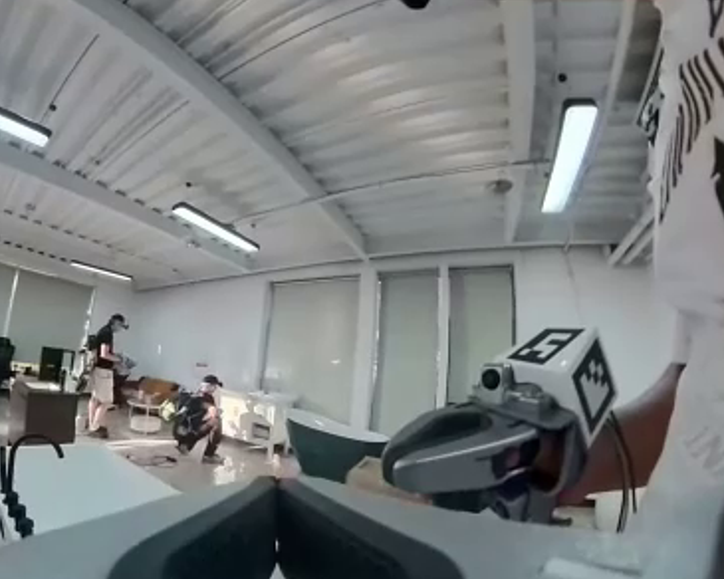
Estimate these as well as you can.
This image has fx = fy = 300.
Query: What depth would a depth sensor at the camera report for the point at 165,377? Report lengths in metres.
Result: 4.61
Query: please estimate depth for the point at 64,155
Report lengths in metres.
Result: 1.83
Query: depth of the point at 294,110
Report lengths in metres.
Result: 1.98
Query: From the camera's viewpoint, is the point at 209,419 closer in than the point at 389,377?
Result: Yes.
